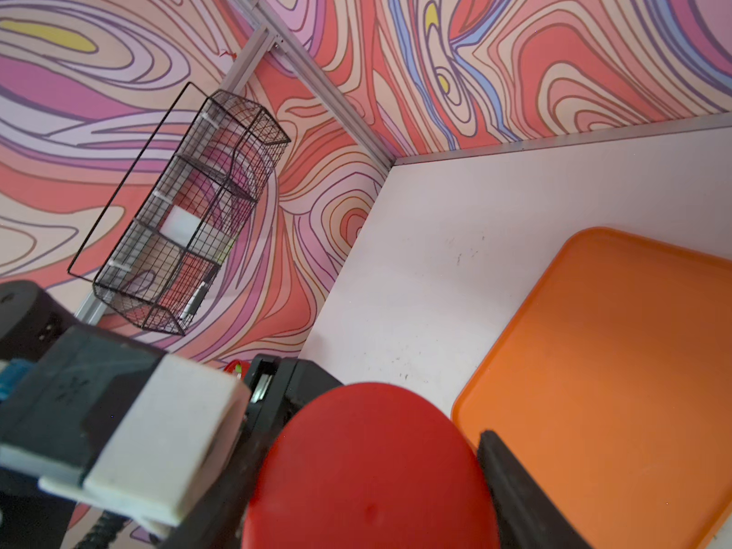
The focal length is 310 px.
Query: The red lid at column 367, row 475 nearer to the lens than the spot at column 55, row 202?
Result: yes
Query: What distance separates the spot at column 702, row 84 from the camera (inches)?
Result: approx. 13.9 inches
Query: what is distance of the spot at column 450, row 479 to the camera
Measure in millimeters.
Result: approx. 77 millimeters
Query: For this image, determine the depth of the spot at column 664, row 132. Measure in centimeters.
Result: approx. 39.0 centimeters
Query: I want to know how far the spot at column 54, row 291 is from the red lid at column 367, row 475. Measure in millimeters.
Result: approx. 677 millimeters
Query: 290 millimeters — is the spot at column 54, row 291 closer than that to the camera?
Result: no
